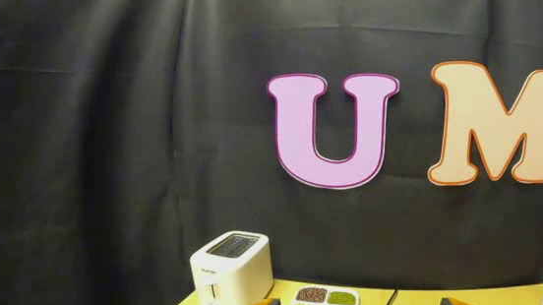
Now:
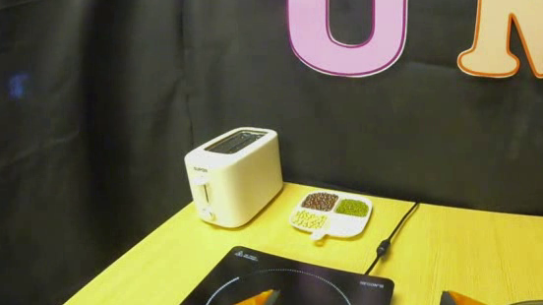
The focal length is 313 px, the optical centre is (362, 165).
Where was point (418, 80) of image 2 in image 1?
[393, 190]
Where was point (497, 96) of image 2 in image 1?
[460, 198]
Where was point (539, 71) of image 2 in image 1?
[494, 175]
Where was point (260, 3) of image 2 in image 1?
[248, 109]
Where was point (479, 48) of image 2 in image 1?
[445, 162]
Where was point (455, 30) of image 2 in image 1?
[425, 146]
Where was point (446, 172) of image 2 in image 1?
[419, 262]
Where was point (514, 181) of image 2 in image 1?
[478, 263]
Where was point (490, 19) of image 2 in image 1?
[454, 136]
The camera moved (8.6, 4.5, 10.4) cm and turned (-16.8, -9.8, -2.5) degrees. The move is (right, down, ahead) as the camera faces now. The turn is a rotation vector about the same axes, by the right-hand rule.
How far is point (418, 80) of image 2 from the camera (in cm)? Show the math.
Match in image 1: (393, 190)
Lens distortion: too large to triangulate
Estimated depth ≈ 57.0 cm
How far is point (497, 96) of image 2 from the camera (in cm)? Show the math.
Match in image 1: (460, 198)
Lens distortion: too large to triangulate
Estimated depth ≈ 53.7 cm
